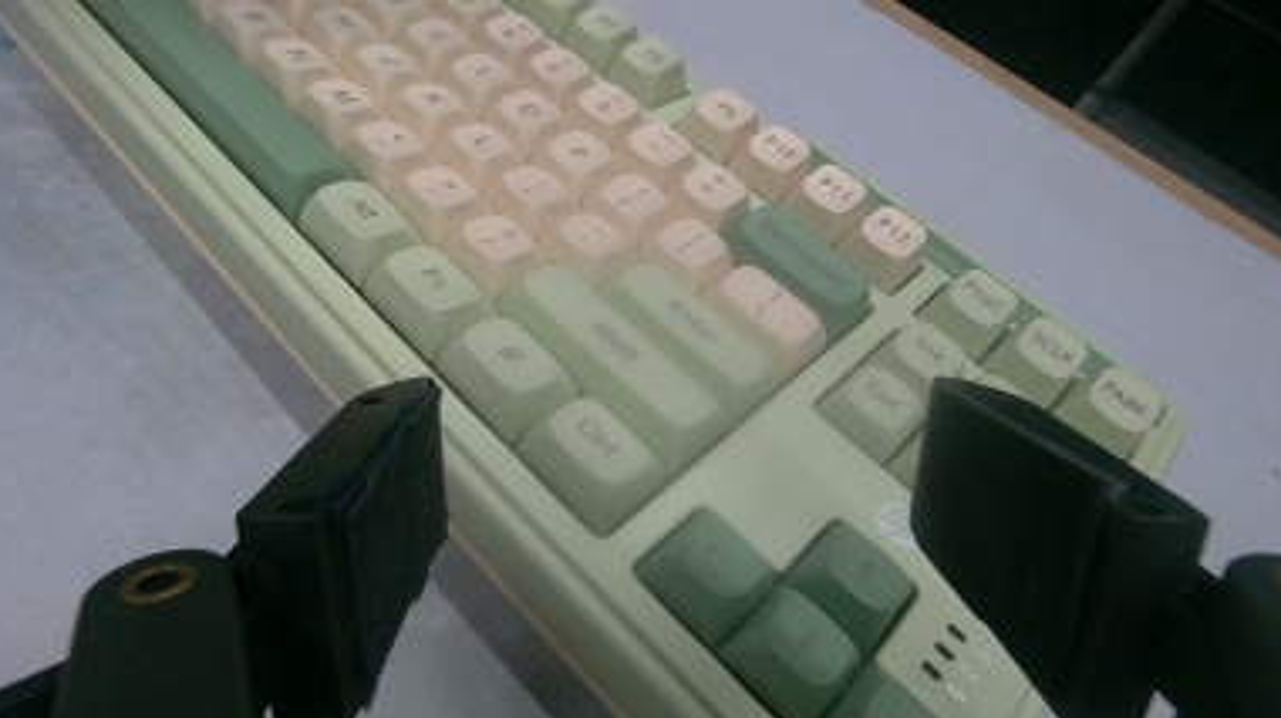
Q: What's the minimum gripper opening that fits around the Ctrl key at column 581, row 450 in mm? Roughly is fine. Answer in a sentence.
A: The width of the Ctrl key at column 581, row 450 is 22 mm.
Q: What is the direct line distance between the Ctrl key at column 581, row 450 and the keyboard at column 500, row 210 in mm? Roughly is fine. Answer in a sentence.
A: The segment joining the Ctrl key at column 581, row 450 and the keyboard at column 500, row 210 has a length of 68 mm.
